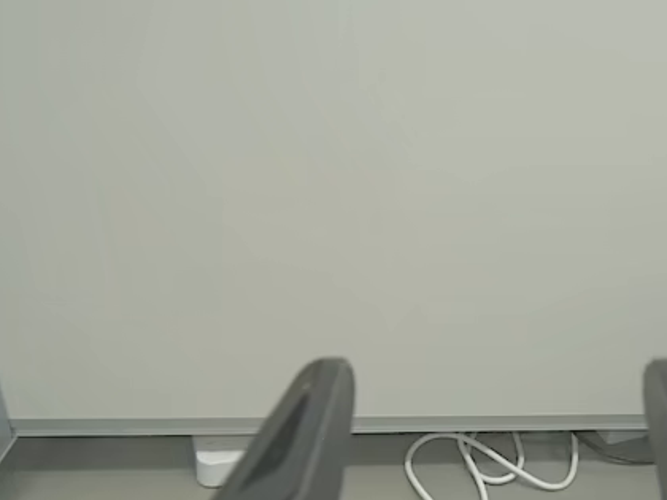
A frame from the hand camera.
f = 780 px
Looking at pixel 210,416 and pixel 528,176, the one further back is pixel 210,416.
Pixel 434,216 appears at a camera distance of 729 millimeters.
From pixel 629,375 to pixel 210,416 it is 444 millimeters.
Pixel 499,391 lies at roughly 805 millimeters from the camera.
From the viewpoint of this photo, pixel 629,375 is 785 millimeters away.
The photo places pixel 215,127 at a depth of 713 millimeters.
